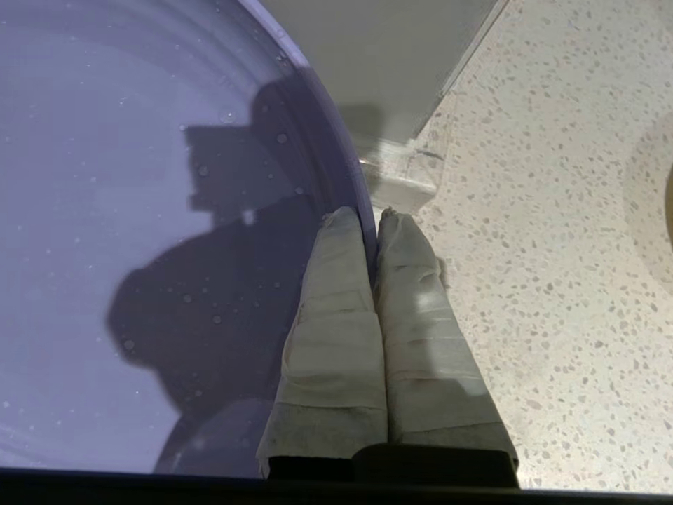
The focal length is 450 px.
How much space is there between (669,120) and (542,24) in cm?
8.8

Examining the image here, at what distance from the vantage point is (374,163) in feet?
0.641

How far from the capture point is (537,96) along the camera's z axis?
0.252 meters

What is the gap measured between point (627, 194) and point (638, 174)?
0.045 ft

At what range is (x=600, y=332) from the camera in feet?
0.763

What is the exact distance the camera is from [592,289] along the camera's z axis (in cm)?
23.6

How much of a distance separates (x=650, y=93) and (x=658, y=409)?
0.561ft

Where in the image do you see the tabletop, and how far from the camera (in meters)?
(561, 280), 0.235 meters

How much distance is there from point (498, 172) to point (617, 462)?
0.155 meters

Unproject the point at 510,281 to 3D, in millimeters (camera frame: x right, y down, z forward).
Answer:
(88, 15, 234)

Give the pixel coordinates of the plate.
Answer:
[84,231]

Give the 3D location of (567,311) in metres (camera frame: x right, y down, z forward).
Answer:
(0.117, 0.030, 0.233)

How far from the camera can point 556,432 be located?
0.224 metres

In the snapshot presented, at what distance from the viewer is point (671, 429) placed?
22.8 centimetres

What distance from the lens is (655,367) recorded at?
0.232 metres

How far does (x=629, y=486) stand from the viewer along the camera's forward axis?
8.79 inches
